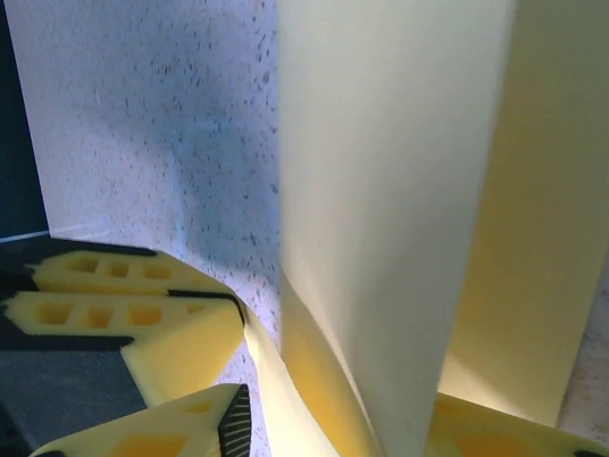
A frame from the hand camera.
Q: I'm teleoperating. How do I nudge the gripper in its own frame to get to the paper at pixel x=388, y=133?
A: Right 0.017 m / up 0.048 m / forward 0.038 m
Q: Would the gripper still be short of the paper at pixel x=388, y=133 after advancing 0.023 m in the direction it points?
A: Yes
